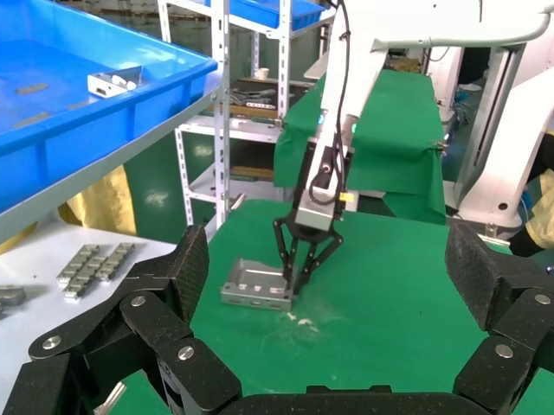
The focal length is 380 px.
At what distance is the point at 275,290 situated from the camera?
1.800 ft

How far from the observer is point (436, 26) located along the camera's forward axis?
445mm

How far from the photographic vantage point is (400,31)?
454 mm

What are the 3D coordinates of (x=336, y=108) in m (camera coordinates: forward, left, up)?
(0.472, -0.075, 0.125)

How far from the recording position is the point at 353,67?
0.471 metres

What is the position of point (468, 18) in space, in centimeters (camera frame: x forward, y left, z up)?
(43.6, -22.9, 22.6)

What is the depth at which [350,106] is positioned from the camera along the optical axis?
0.479 metres

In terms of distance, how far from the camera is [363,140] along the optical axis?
997mm

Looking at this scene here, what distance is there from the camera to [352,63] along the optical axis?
0.470m

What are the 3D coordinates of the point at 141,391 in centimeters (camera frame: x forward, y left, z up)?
(41.8, 14.8, -20.2)

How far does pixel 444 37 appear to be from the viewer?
1.463 feet

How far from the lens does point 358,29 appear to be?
461mm
